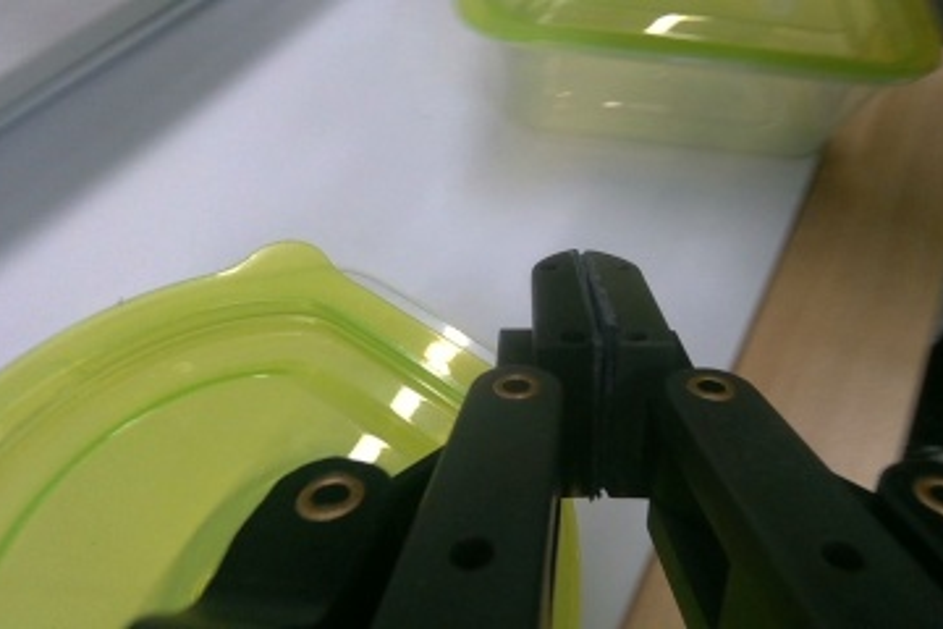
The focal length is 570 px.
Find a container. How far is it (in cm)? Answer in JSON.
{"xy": [732, 85], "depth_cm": 20.1}
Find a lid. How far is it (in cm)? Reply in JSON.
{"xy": [263, 370], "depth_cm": 16.3}
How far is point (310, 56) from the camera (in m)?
0.229
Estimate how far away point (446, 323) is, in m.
0.174
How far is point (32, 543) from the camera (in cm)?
12.6
